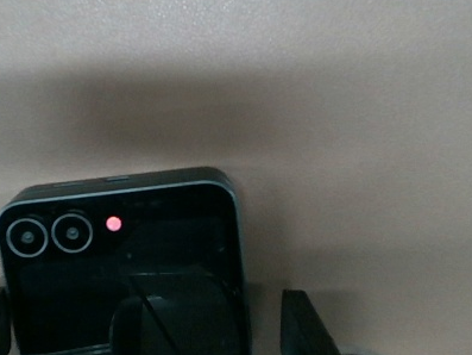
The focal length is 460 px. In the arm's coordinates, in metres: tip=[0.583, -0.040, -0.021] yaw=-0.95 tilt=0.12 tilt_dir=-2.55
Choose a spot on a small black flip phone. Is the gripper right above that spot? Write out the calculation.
Small black flip phone: pixel (125, 299)
Spot straight below the gripper: (147, 300)
Offset right in the picture ~ -0.005 m
Offset up in the picture ~ 0.017 m
Picture right, in the arm's axes = (cos(yaw), sin(yaw)) = (cos(-0.95), sin(-0.95)) = (0.582, -0.813)
Picture up, in the arm's axes = (-sin(yaw), cos(yaw)) = (0.813, 0.582)
Move = offset right * picture right + offset up * picture up = -0.005 * (0.582, -0.813) + 0.017 * (0.813, 0.582) = (0.011, 0.014) m
Goal = tip + move = (0.583, -0.040) + (0.011, 0.014) = (0.594, -0.026) m
Distance to move = sqrt(0.011**2 + 0.014**2) = 0.018 m
Lined up (within 0.02 m)? 0.018 < 0.02, so yes
